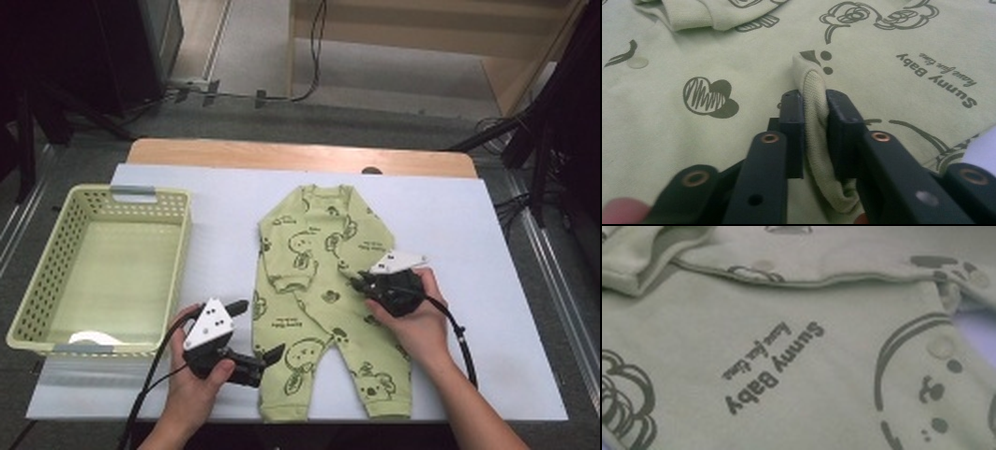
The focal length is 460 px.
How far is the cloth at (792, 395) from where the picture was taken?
0.157 metres
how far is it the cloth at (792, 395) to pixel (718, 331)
0.037 metres
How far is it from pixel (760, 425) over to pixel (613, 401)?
0.046 metres
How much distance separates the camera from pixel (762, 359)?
0.165 metres
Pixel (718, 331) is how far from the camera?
0.169 metres
